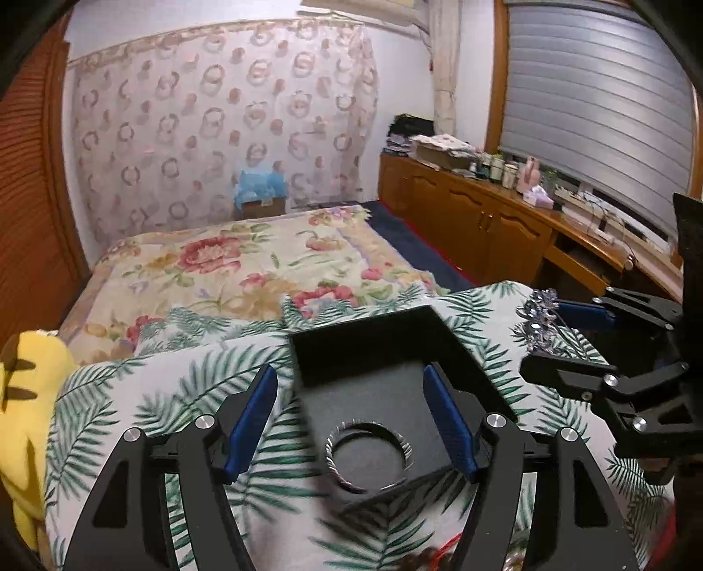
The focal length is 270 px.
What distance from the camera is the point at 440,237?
166.1cm

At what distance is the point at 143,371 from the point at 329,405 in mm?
192

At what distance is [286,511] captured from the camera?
0.137m

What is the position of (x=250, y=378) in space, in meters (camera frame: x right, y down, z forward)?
(-0.090, 0.071, 0.223)

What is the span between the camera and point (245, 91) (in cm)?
131.7

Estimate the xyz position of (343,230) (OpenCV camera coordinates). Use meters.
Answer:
(-0.035, -0.305, 1.178)

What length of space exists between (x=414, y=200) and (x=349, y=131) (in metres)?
0.729

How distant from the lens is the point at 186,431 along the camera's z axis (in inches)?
2.56

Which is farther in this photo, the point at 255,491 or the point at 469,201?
the point at 469,201

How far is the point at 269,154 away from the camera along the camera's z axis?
5.518 feet

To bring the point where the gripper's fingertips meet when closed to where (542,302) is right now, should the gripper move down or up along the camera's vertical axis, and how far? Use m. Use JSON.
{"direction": "up", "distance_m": 0.033}

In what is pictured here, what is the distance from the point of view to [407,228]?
4.005ft

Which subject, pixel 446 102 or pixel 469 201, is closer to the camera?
pixel 469 201

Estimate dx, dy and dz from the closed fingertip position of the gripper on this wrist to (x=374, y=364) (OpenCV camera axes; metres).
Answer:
(0.021, 0.023, 0.105)

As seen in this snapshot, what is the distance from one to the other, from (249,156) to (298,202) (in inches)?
21.06

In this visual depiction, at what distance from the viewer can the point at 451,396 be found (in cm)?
9.1

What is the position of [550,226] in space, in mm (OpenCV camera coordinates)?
(916, -331, 961)

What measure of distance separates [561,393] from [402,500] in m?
0.129

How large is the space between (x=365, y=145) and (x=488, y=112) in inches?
39.47

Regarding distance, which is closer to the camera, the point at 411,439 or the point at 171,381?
the point at 411,439

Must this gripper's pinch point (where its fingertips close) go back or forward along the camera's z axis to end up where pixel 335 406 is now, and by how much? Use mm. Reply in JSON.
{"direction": "forward", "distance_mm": 77}

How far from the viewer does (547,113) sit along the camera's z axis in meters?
1.038

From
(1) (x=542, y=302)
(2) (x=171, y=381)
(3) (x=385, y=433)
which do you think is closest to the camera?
(1) (x=542, y=302)

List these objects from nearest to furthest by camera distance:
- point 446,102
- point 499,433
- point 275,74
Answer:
point 499,433, point 275,74, point 446,102

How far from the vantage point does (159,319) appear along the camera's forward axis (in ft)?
2.079

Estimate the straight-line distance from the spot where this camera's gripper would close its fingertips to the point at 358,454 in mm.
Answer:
85

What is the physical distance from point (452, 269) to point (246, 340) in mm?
877
